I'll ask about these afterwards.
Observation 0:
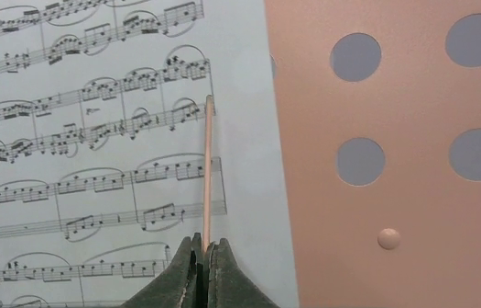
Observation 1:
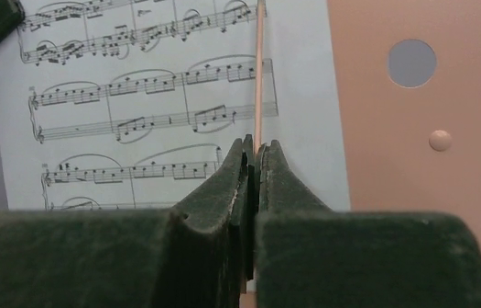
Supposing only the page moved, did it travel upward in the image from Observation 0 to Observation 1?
Yes.
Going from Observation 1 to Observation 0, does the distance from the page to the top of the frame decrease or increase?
Increase.
